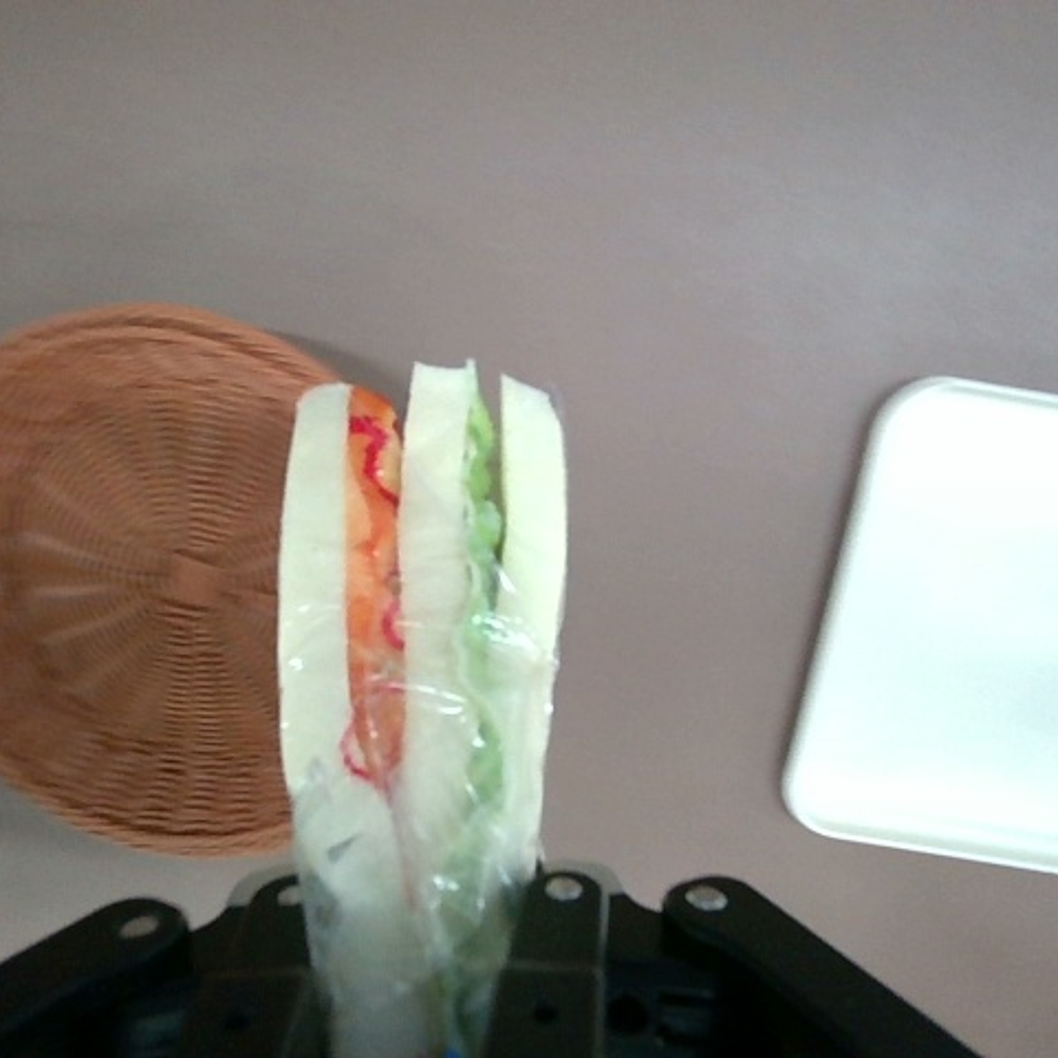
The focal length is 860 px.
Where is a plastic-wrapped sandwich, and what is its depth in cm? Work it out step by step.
Position in the image: (424, 552)
Edge pixels: (283, 710), (549, 710)
Apparent size = 549 - 283 = 266 px
Physical size ~ 3.5 cm
Depth = focal length * physical size / apparent size = 860 * 3.5 / 266 = 11.3 cm
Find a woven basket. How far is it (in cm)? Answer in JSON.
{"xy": [84, 512], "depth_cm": 46.3}
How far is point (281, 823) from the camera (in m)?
0.458
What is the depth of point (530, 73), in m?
0.412
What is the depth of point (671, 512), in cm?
46.1
